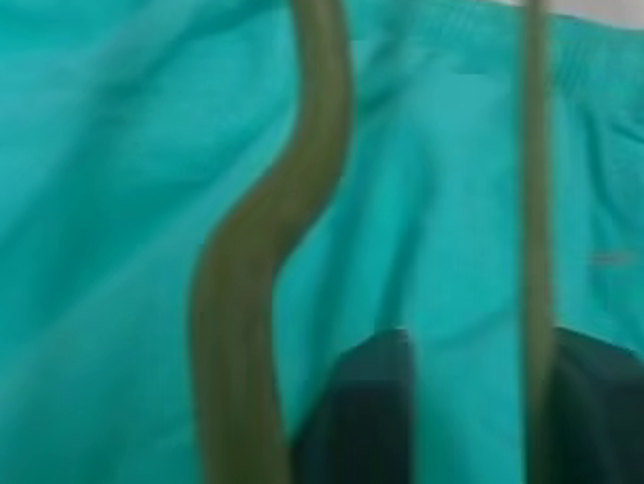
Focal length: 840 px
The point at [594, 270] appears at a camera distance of 8 inches.
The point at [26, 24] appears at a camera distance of 8 inches.
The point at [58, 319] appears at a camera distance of 7 inches.
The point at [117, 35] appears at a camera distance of 8 inches.
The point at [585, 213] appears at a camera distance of 8 inches.
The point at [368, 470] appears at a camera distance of 3 inches.
